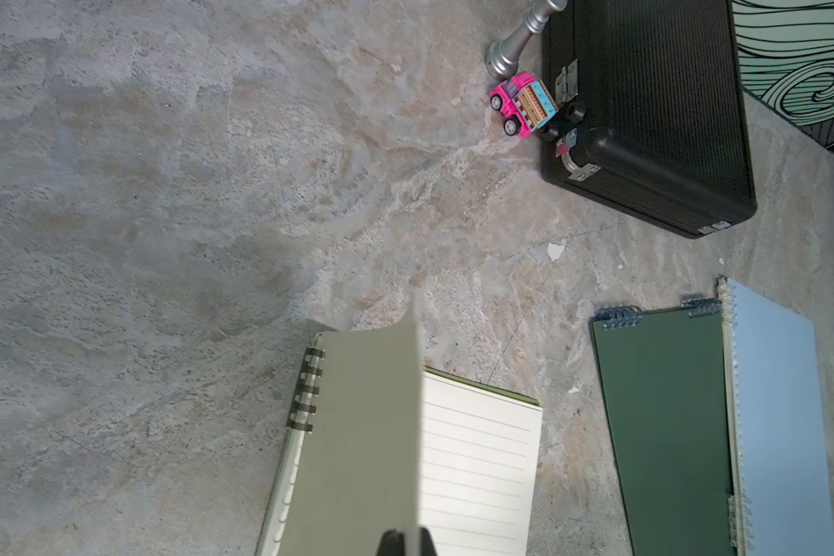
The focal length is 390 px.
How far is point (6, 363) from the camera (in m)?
0.184
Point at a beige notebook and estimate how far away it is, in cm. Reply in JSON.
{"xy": [437, 466], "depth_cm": 26.2}
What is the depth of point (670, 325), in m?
0.376
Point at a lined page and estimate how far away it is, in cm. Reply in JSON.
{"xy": [479, 439], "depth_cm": 27.7}
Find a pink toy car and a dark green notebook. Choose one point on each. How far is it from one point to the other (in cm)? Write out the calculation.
Pink toy car: pixel (521, 100), depth ≈ 31.0 cm
Dark green notebook: pixel (659, 351), depth ≈ 36.5 cm
Offset across the image ≈ 24.2 cm
Depth offset = 36.5 − 31.0 = 5.5 cm
Total distance = √(offset across the image² + depth offset²) = √(24.2² + 5.5²) = 24.8 cm
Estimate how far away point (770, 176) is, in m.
0.510
